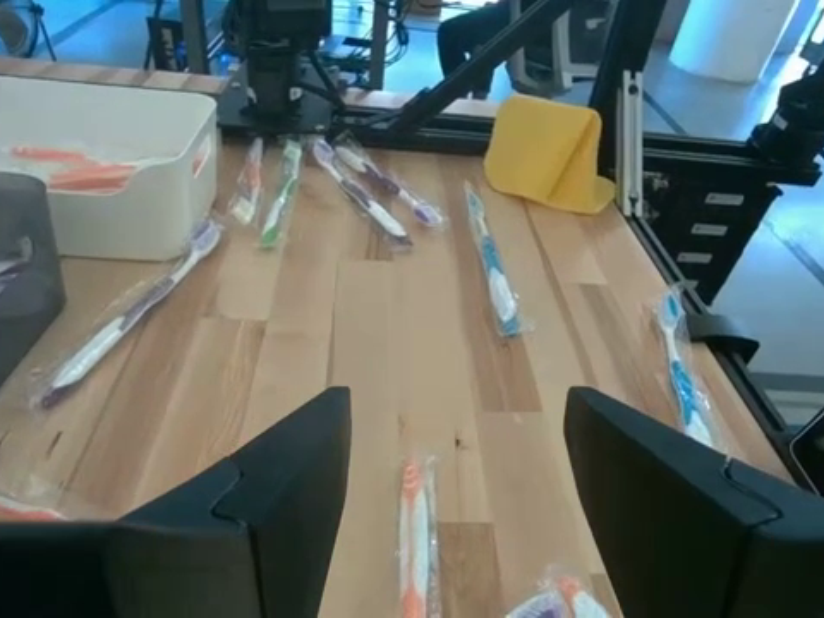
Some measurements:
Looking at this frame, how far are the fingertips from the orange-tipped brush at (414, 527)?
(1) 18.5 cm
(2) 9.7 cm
1
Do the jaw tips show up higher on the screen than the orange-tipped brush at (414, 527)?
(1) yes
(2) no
1
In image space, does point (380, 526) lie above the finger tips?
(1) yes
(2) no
2
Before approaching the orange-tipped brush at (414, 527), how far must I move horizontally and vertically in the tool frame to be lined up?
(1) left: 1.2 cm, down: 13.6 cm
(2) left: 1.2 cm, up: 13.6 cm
1
